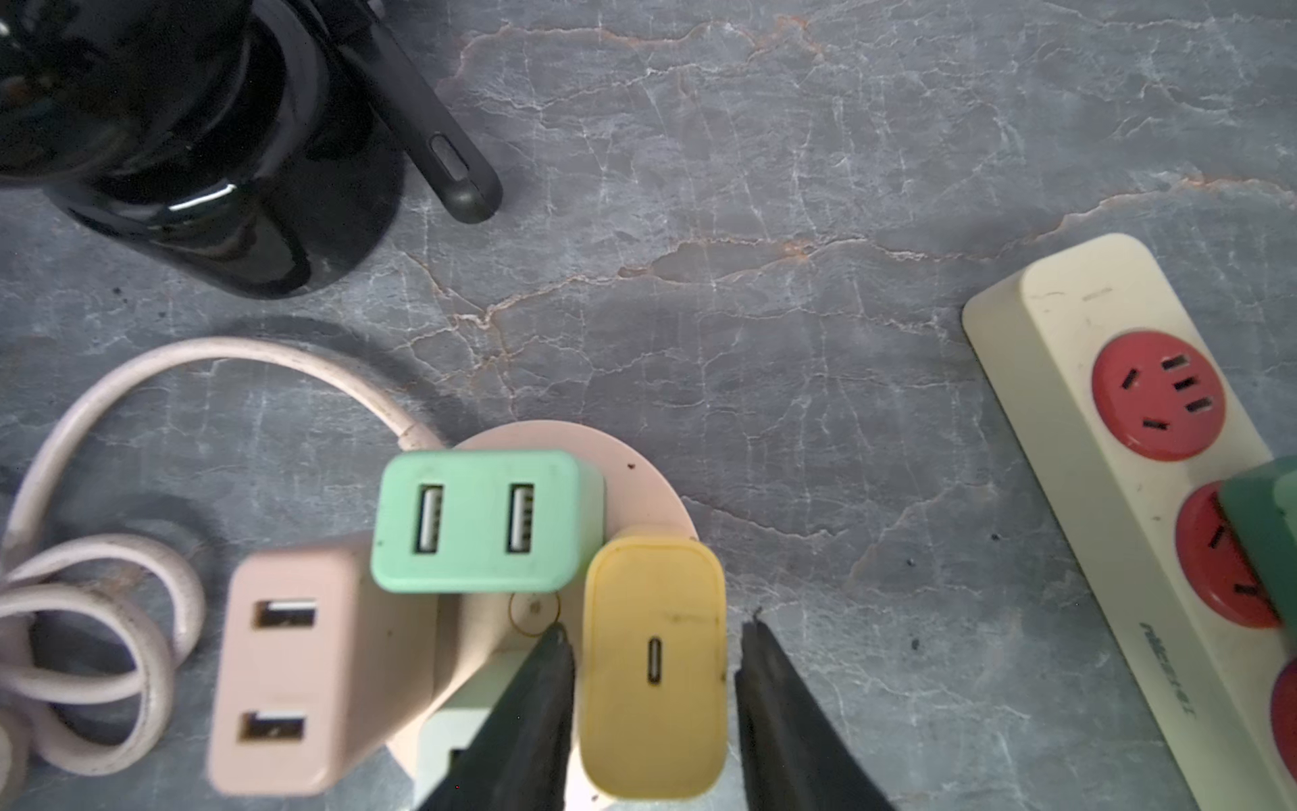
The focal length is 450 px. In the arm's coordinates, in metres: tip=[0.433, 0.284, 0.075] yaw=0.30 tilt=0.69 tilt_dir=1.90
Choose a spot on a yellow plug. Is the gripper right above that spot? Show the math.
Yellow plug: at (653, 675)
Going straight down, the gripper lands at: (654, 653)
Gap right in the image ≈ 0.000 m
Gap up in the image ≈ 0.001 m
Image right, in the arm's axes = (cos(yaw), sin(yaw)) = (cos(0.30), sin(0.30)) = (0.955, 0.296)
Image up, in the arm's axes = (-sin(yaw), cos(yaw)) = (-0.296, 0.955)
Move = gap right * image right + gap up * image up = 0.000 * (0.955, 0.296) + 0.001 * (-0.296, 0.955) = (0.000, 0.001) m
Target = tip + move = (0.433, 0.284) + (0.000, 0.001) = (0.433, 0.285) m
Length of the move = sqrt(0.000^2 + 0.001^2) = 0.001 m
Lined up (within 0.02 m)? 0.001 < 0.02, so yes
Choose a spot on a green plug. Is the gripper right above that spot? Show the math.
Green plug: at (484, 519)
Going straight down, the gripper lands at: (654, 653)
Gap right in the image ≈ -0.033 m
Gap up in the image ≈ 0.026 m
Image right, in the arm's axes = (cos(yaw), sin(yaw)) = (cos(0.30), sin(0.30)) = (0.955, 0.296)
Image up, in the arm's axes = (-sin(yaw), cos(yaw)) = (-0.296, 0.955)
Move = gap right * image right + gap up * image up = -0.033 * (0.955, 0.296) + 0.026 * (-0.296, 0.955) = (-0.039, 0.015) m
Target = tip + move = (0.433, 0.284) + (-0.039, 0.015) = (0.394, 0.299) m
Length of the move = sqrt((-0.039)^2 + 0.015^2) = 0.042 m
Lined up (within 0.02 m)? 0.042 >= 0.02, so no
